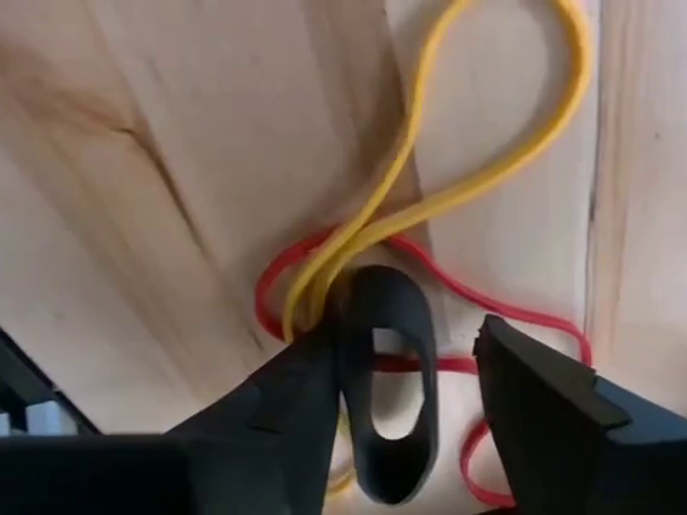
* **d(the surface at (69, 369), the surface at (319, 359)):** 7 centimeters
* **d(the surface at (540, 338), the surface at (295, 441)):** 8 centimeters
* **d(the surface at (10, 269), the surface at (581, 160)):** 12 centimeters
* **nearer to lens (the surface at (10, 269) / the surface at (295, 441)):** the surface at (295, 441)
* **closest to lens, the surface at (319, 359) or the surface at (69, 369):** the surface at (319, 359)
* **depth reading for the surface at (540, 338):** 12 centimeters
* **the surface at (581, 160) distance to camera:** 9 centimeters
